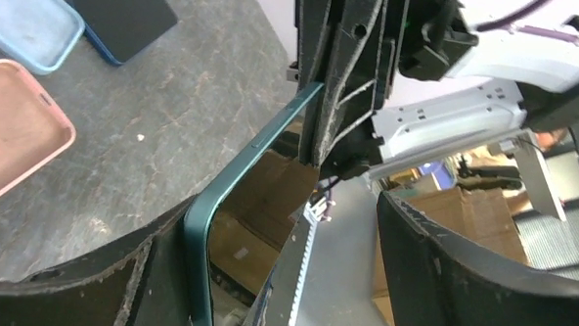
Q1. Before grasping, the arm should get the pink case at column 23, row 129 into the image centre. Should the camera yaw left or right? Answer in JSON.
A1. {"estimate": "left"}

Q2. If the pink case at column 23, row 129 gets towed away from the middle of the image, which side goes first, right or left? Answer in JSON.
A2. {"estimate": "left"}

